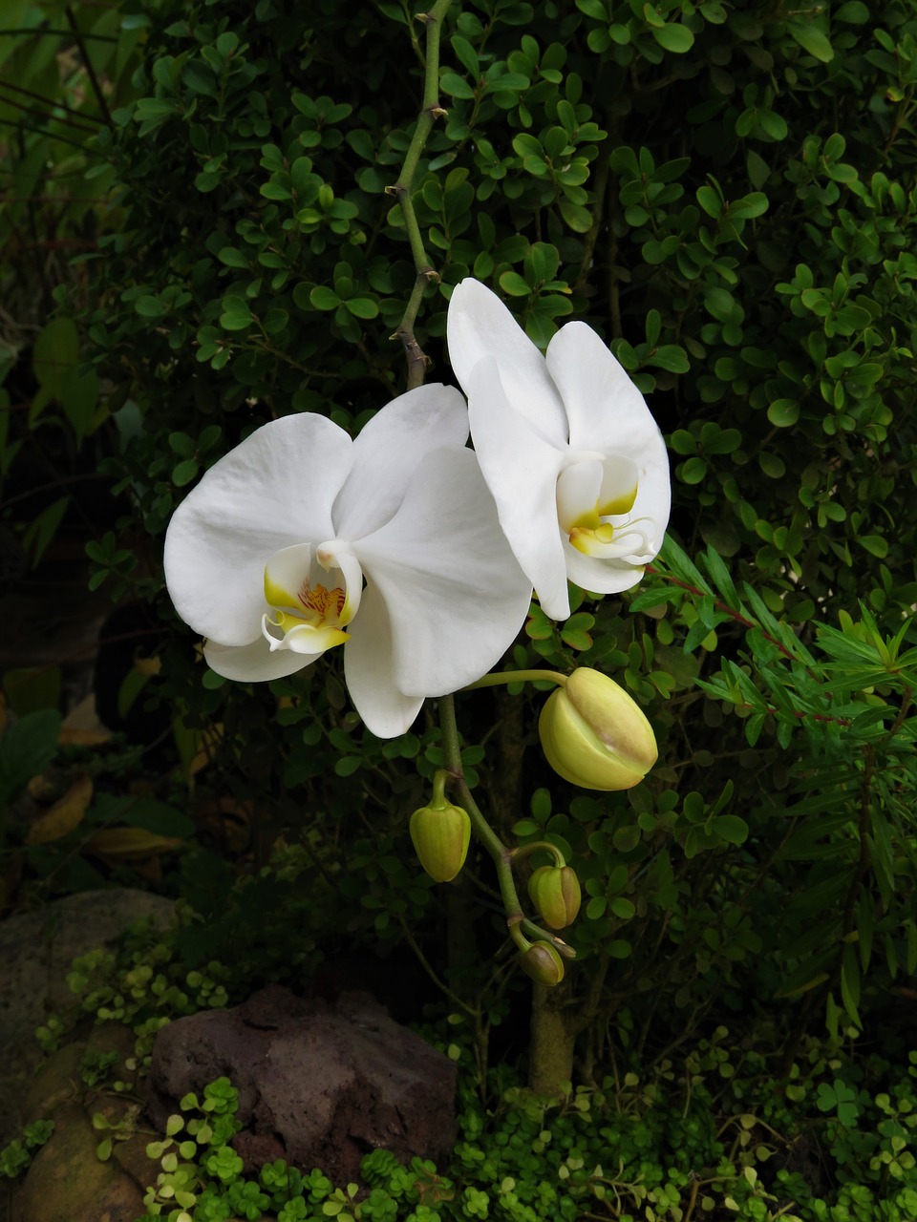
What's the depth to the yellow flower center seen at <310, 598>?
About 418 mm.

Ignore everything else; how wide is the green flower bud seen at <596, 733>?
Best guess: 27 mm.

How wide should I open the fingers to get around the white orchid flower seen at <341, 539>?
Somewhere near 89 mm.

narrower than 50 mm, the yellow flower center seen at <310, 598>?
Yes.

